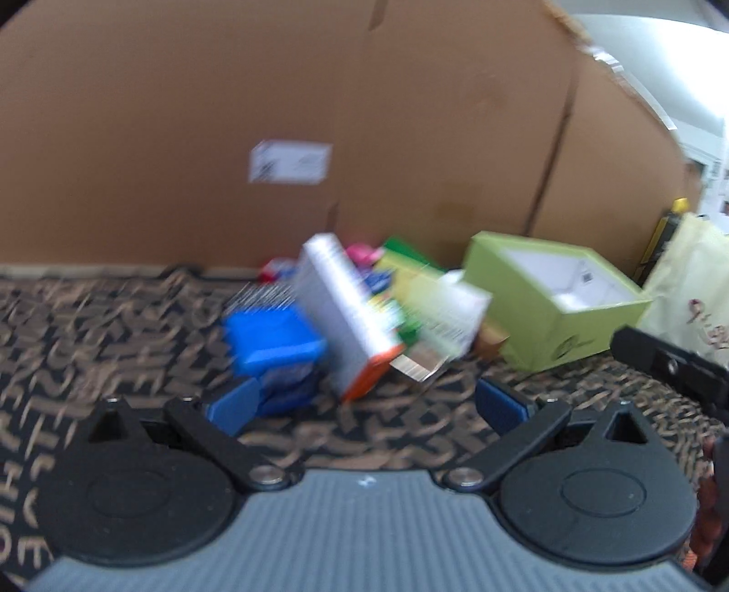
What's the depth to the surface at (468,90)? It's about 356 millimeters away.
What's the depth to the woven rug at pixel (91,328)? It's about 235 millimeters away.
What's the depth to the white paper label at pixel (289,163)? It's about 343 millimeters away.
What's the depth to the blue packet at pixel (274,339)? It's about 211 millimeters away.
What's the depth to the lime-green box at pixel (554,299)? It's about 298 millimeters away.
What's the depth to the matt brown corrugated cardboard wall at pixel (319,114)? It's about 323 millimeters away.
